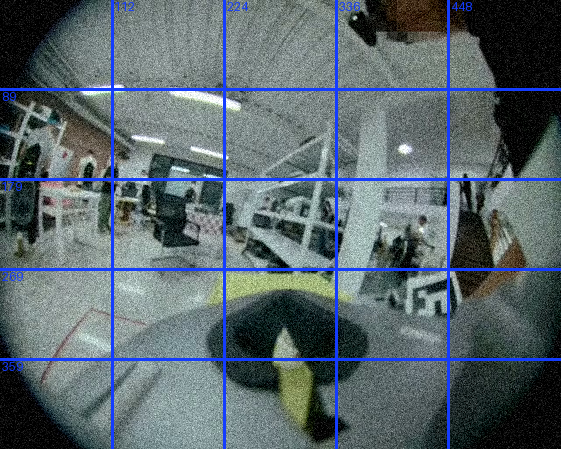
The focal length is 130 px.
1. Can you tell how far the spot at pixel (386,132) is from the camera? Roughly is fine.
1.1 meters
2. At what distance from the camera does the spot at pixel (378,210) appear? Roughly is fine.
1.1 meters
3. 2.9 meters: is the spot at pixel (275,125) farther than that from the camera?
no
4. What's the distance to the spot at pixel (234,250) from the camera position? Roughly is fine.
2.9 meters
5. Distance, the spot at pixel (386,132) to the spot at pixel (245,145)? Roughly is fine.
3.6 meters
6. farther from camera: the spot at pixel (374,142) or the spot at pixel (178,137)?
the spot at pixel (178,137)
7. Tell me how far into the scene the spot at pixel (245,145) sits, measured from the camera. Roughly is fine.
3.6 meters
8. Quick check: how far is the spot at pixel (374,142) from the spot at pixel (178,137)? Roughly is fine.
4.6 meters
